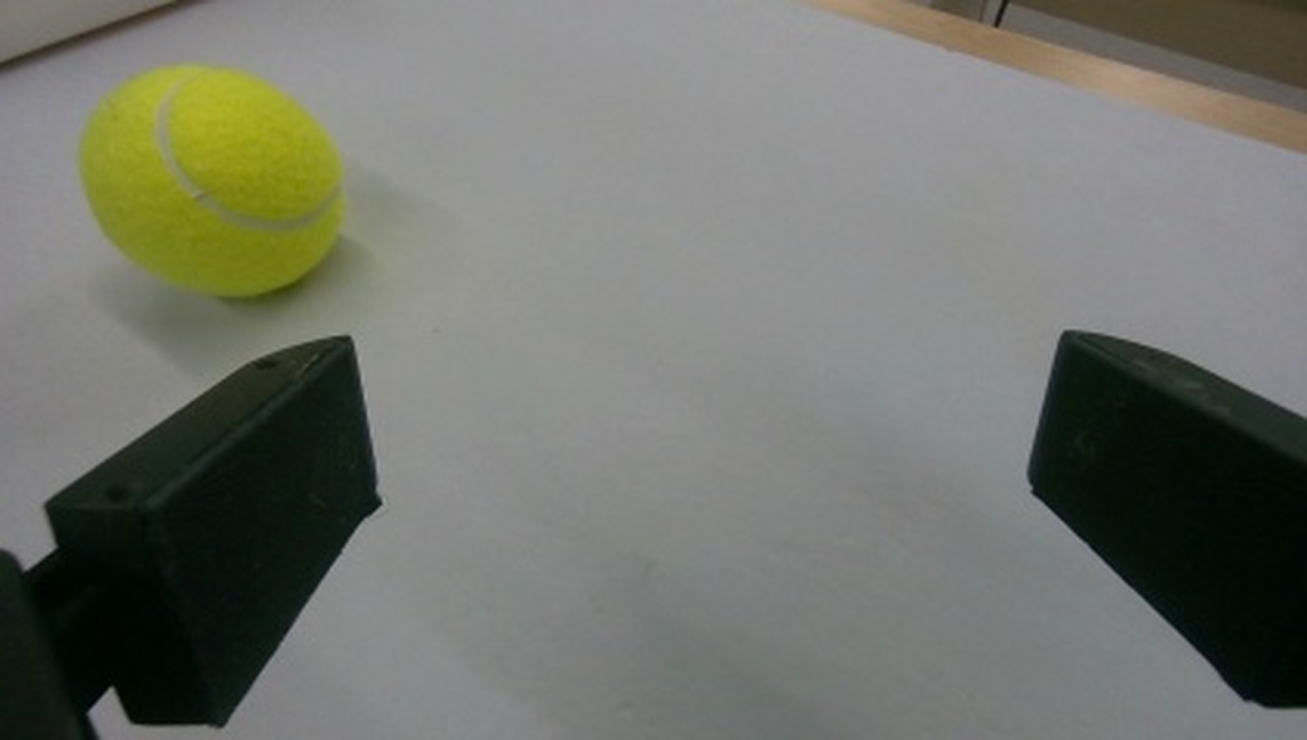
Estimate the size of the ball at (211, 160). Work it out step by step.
True span ~ 6.3 cm
Opposite edges: (211, 66), (211, 294)
Span in the image = 294 - 66 = 228 px
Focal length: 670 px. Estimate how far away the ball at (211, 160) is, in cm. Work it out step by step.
Depth = focal length * true span / span in the image = 670 * 6.3 / 228 = 18.5 cm
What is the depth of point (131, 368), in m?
0.20
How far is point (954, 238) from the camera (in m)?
0.25
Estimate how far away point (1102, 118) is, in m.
0.31
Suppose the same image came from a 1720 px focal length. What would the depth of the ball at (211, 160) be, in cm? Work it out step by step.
Depth = focal length * true span / span in the image = 1720 * 6.3 / 228 = 47.5 cm
